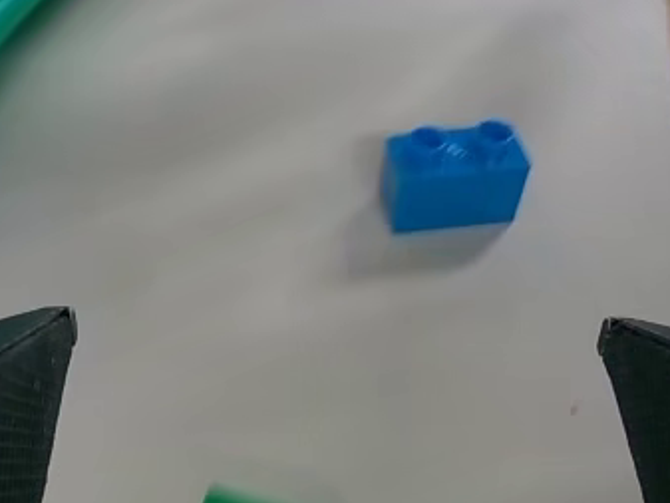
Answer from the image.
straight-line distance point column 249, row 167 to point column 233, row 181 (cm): 0.7
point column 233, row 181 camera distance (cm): 21.0
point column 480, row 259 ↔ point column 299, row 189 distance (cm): 5.0
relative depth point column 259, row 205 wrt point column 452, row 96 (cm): -3.2
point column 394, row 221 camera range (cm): 19.7
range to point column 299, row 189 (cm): 20.9
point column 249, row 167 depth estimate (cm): 21.4
